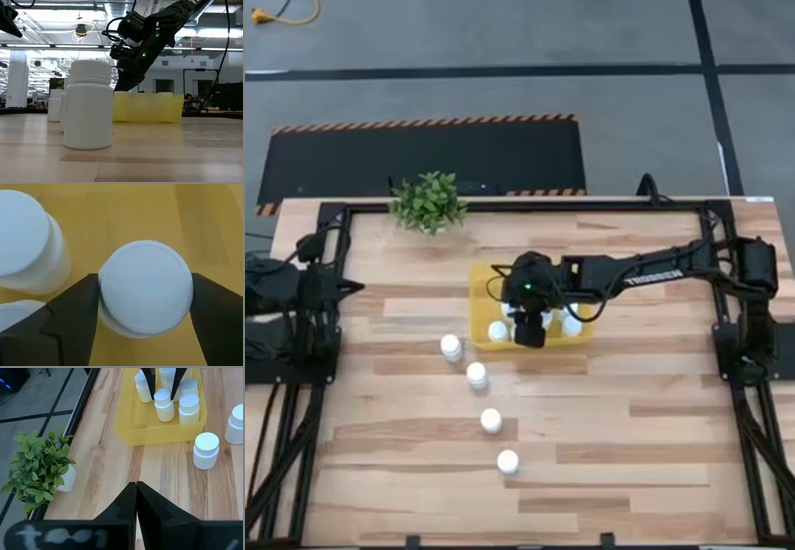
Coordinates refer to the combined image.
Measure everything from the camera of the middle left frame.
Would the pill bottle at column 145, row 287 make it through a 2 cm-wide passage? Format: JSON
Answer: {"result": false}
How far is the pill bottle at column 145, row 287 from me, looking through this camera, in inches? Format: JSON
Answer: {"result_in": 3.8}
